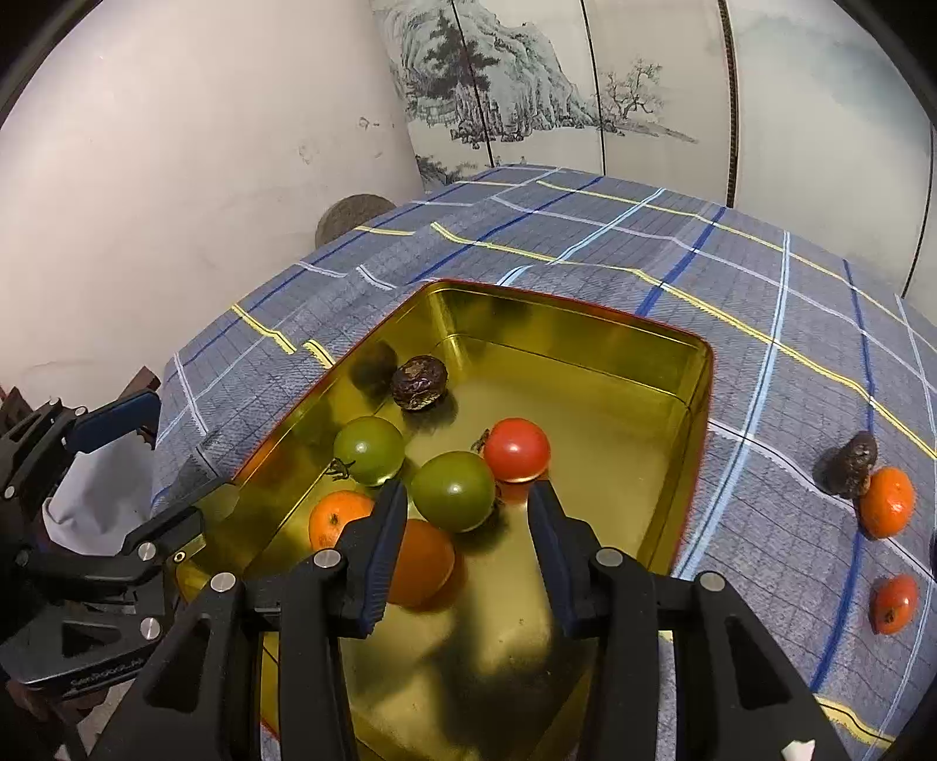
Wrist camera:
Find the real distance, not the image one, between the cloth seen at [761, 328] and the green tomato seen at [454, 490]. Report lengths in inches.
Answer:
10.2
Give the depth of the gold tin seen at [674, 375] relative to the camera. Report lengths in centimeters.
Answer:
17.4
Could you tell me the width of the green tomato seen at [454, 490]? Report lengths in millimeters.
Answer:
35
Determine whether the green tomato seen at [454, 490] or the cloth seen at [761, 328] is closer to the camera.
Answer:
green tomato
